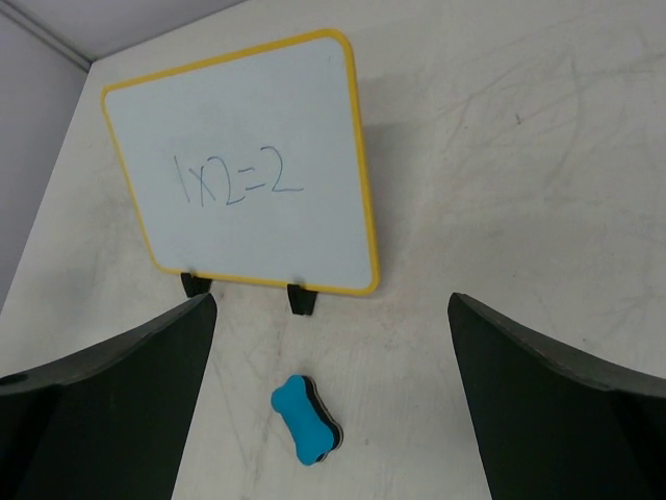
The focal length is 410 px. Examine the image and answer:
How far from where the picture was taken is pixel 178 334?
116 millimetres

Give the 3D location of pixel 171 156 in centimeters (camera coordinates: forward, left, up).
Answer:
(41.1, 16.6, 10.0)

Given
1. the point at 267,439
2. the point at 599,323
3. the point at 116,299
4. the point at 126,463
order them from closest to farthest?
1. the point at 126,463
2. the point at 599,323
3. the point at 267,439
4. the point at 116,299

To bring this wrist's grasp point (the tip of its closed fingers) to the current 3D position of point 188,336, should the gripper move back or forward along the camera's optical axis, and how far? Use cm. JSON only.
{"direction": "back", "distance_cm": 2.6}

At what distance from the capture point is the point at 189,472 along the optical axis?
0.410 metres

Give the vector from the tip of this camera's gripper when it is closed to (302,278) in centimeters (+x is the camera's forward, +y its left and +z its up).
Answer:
(23.8, 2.9, -0.4)

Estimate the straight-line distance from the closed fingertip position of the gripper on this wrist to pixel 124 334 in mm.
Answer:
71

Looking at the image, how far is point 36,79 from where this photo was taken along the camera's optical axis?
78.4 centimetres

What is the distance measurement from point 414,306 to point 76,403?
0.308m

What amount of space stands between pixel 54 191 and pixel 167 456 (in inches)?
31.61

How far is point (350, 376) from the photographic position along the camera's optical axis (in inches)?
14.29

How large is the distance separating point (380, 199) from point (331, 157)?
9.7cm

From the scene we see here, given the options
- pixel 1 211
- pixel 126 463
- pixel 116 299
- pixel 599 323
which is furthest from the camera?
pixel 1 211

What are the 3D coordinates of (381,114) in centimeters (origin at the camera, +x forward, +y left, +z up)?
(44.1, -5.1, 15.4)

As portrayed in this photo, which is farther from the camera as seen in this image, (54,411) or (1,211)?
(1,211)

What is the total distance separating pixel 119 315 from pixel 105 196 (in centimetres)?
22.2

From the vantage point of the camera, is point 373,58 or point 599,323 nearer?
point 599,323

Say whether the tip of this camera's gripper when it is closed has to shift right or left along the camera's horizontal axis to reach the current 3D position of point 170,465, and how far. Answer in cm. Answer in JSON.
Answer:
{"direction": "left", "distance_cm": 4.4}

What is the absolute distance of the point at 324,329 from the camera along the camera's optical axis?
0.390m

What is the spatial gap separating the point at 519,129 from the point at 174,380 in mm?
361

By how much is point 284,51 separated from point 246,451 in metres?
0.357

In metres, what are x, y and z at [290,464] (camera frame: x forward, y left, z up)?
(0.364, 0.039, -0.188)

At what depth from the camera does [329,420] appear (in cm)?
34.8

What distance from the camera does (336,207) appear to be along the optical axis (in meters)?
0.343

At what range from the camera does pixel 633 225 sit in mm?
302

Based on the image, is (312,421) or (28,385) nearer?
(28,385)

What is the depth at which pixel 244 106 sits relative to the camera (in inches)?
13.73
